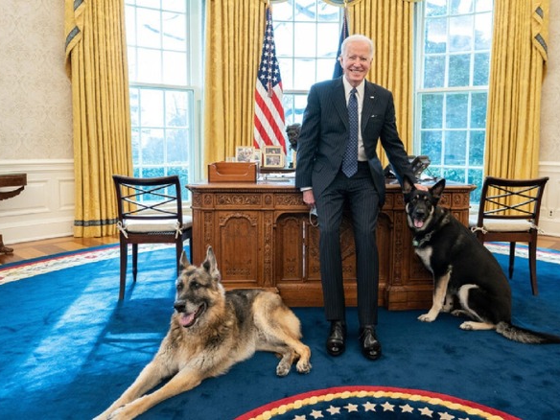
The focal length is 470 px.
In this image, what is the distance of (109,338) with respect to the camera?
2.77 m

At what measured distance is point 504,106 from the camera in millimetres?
5984

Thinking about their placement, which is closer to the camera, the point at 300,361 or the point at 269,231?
the point at 300,361

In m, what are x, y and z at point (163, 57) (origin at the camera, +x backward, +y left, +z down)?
(-6.54, 1.60, -2.10)

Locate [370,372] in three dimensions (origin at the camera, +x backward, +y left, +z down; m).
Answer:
(-2.29, -0.45, 0.80)

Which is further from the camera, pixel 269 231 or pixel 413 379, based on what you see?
pixel 269 231

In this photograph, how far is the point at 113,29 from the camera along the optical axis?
5822 millimetres

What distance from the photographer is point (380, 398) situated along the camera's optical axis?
6.69ft

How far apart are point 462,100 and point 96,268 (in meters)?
5.17

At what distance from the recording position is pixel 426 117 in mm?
6754

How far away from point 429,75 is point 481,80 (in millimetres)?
725

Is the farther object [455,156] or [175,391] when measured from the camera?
[455,156]

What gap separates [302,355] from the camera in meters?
2.36

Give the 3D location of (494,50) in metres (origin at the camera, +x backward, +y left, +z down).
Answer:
(-5.98, -2.79, -2.08)

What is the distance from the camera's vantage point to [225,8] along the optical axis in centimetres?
622

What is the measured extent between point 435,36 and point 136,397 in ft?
20.5

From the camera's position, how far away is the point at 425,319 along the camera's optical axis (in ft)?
9.70

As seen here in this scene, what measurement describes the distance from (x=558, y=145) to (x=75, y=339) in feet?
19.4

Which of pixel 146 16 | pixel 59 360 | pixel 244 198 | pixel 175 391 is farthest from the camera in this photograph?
pixel 146 16

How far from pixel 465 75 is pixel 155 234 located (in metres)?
5.06

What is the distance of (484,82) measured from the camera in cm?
634

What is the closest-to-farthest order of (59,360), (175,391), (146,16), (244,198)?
1. (175,391)
2. (59,360)
3. (244,198)
4. (146,16)

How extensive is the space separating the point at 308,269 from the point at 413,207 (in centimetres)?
86
